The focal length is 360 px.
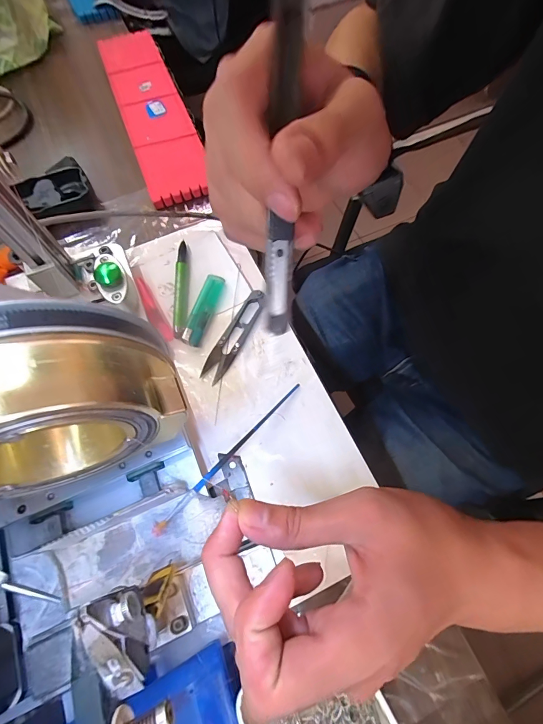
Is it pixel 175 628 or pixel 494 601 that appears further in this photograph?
pixel 175 628

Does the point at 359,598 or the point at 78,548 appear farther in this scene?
the point at 78,548

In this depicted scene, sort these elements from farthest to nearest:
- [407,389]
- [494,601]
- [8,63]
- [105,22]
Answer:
[105,22]
[8,63]
[407,389]
[494,601]

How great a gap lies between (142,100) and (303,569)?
0.586 metres

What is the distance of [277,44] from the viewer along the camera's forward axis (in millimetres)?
133

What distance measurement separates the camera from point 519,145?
252mm

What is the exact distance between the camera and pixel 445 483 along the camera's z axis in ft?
1.283

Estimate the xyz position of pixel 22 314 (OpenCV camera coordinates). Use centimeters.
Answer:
(-9.3, -1.7, 13.8)

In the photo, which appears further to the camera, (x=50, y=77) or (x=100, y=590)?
(x=50, y=77)

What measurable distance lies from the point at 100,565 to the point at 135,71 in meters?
0.613

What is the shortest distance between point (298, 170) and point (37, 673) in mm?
222

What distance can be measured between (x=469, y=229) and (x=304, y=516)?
0.978 ft

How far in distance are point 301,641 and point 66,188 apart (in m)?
0.503

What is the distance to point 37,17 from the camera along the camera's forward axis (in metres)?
0.551

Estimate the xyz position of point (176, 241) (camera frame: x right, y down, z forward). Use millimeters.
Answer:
(-105, -133, 407)

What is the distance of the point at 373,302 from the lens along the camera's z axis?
45.9 centimetres

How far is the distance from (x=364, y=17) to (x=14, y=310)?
387 millimetres

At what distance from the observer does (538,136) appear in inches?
9.53

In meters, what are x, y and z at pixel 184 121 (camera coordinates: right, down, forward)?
(-0.110, -0.306, 0.467)

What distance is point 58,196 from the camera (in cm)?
40.9

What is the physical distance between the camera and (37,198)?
409mm

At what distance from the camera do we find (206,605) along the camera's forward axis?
0.244 m

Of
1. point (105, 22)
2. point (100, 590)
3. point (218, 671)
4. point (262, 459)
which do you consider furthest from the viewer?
point (105, 22)
